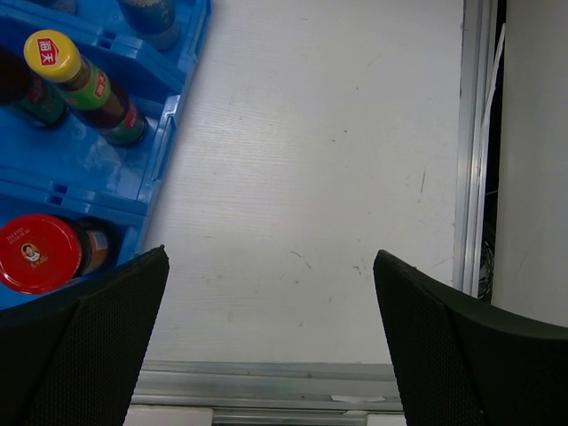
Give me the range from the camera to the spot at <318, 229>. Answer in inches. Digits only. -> 18.4
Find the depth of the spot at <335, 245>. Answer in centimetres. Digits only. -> 47.0
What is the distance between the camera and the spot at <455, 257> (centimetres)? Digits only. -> 51.1
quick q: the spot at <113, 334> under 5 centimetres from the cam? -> No
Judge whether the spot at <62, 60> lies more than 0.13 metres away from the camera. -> Yes
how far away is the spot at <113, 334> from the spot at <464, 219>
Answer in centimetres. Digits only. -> 53.2
